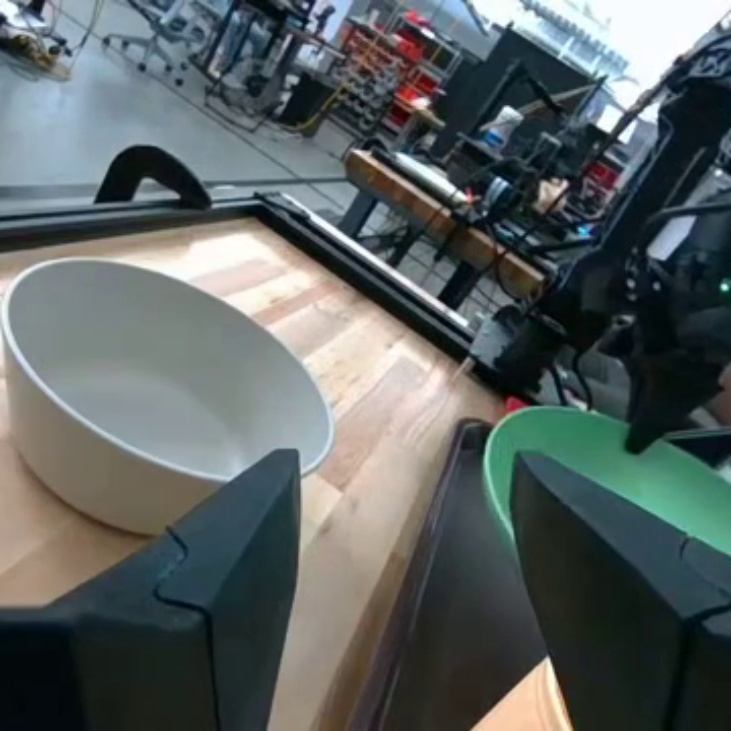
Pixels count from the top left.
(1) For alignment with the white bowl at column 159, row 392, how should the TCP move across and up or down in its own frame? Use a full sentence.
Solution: The alignment correction needed for the white bowl at column 159, row 392 in the gripper frame is 12.8 cm left and 9.1 cm down.
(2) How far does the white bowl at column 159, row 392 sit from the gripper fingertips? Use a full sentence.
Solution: The gap between the jaw tips and the white bowl is about 31.1 cm.
